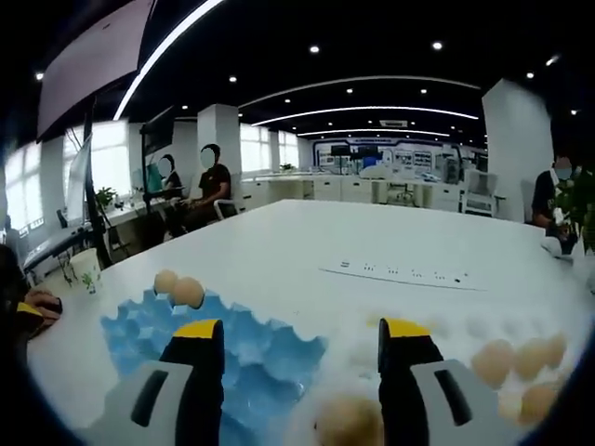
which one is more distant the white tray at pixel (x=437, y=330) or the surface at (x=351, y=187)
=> I'd go with the surface at (x=351, y=187).
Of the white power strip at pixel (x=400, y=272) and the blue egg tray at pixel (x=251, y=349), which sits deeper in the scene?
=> Farther: the white power strip
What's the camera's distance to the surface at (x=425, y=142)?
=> Its depth is about 185.8in.
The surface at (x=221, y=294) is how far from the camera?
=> It's roughly 10.3in from the lens.
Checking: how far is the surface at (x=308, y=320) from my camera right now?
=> The surface at (x=308, y=320) sits about 8.3in away.
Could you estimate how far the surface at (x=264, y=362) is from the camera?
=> I'd estimate 4.7in.
